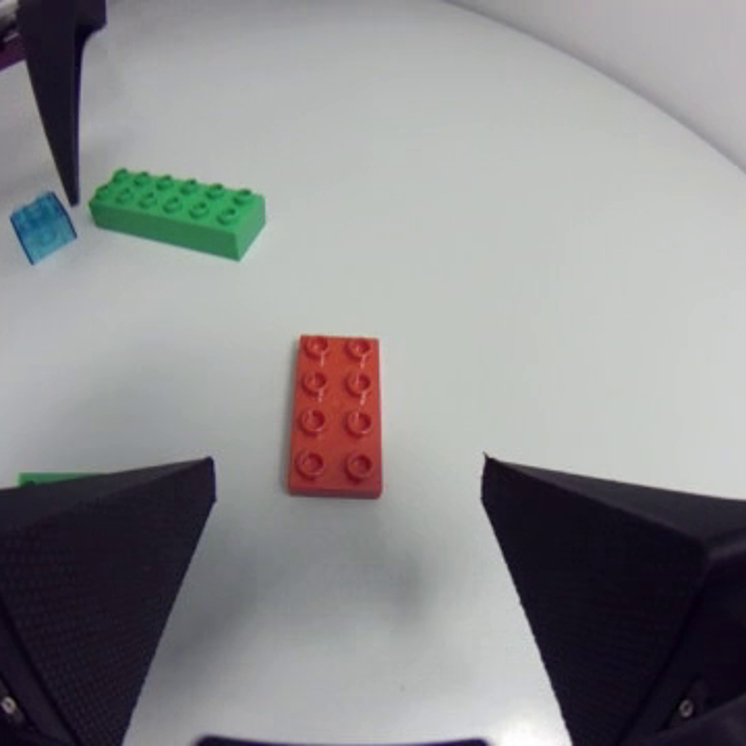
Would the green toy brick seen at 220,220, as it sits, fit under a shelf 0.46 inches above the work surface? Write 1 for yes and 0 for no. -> 0
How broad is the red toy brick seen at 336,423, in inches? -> about 1 inch
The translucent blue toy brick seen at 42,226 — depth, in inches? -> about 8 inches
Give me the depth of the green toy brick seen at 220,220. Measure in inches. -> about 8 inches
